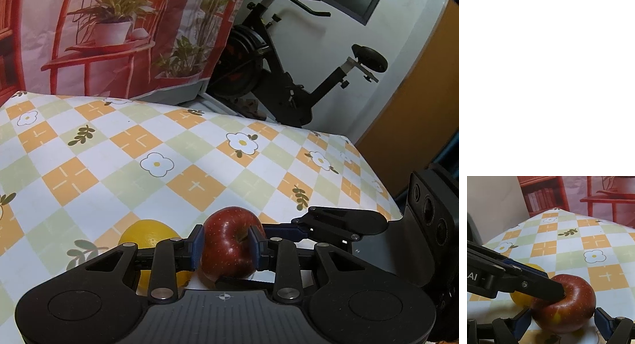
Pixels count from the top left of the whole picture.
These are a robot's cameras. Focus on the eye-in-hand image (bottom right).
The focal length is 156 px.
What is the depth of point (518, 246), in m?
0.365
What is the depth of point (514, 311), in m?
0.216
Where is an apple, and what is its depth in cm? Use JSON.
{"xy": [563, 304], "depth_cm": 12.4}
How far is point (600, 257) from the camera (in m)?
0.273
